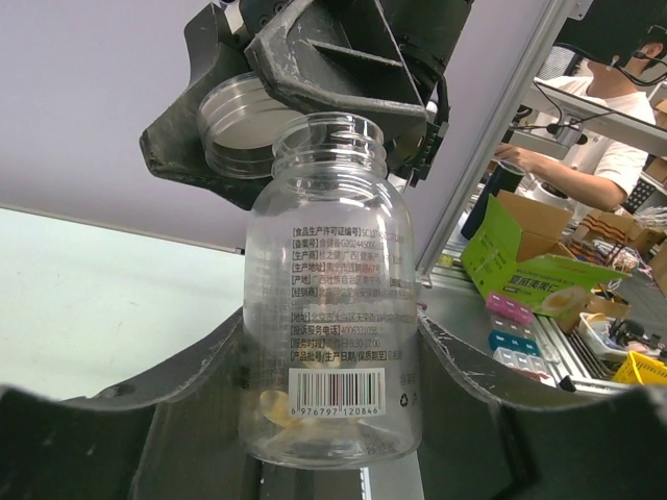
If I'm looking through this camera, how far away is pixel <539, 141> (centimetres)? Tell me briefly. Pixel <539, 141> lies at roughly 85.9 cm from the camera.
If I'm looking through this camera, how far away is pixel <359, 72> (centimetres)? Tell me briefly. Pixel <359, 72> lies at roughly 15.4 cm from the camera.
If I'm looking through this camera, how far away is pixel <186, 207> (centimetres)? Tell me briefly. Pixel <186, 207> lies at roughly 76.6 cm from the camera.
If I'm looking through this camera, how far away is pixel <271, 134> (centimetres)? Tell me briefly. Pixel <271, 134> lies at roughly 14.1 cm from the camera.
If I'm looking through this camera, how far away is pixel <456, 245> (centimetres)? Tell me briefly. Pixel <456, 245> lies at roughly 103.8 cm from the camera.
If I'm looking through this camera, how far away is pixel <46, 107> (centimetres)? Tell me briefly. Pixel <46, 107> lies at roughly 64.5 cm from the camera.
